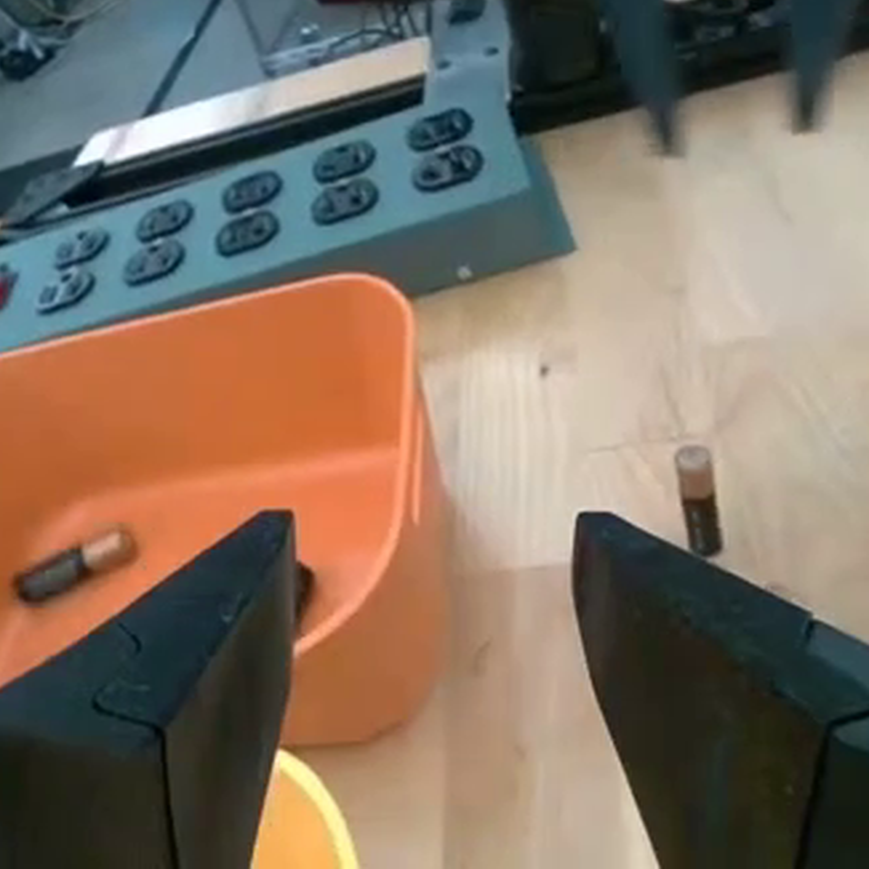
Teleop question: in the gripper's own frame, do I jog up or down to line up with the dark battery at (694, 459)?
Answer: down
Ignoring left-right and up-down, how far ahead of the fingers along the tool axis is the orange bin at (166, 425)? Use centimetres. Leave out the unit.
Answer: 22.4
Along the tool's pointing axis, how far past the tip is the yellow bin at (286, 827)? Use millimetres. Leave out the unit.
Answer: 48
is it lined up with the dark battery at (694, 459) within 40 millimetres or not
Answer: nope
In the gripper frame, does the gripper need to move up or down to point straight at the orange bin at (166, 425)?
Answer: down
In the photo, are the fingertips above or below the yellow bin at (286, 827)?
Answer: above
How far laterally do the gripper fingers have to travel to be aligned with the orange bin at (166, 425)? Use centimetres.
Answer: 9.3 to the left
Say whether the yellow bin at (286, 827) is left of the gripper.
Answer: yep
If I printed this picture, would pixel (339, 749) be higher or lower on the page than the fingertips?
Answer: lower
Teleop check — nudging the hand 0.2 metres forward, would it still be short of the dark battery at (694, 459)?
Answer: nope
